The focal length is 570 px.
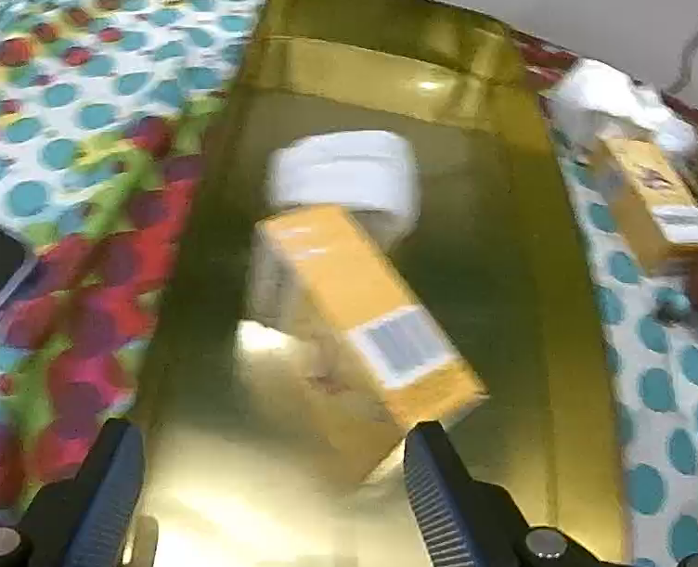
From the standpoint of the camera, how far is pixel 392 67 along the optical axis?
362 mm

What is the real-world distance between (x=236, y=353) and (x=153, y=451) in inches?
2.02

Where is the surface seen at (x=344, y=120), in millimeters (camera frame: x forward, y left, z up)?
(319, 1, 94)

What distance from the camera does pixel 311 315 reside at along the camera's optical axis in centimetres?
18.4

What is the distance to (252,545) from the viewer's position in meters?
0.178

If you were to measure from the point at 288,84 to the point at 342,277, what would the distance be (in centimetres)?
19.1

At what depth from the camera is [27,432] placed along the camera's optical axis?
17.7 centimetres

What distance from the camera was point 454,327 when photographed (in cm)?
24.8

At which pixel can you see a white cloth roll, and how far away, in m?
(346, 180), 0.227 m

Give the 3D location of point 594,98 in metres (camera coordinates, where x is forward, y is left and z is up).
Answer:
(0.328, -0.160, 0.116)

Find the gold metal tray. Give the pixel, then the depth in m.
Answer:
[570, 286], 0.229 m

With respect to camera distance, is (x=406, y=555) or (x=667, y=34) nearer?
(x=406, y=555)

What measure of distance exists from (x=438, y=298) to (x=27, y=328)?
17.6cm

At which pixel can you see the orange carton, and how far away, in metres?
[364, 323], 0.174 metres

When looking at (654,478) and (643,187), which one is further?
(643,187)

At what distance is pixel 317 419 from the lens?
0.210 metres

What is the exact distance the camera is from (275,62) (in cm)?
33.7

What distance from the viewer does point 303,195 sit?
0.226 metres

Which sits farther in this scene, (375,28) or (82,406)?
(375,28)

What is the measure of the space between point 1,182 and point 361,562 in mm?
242
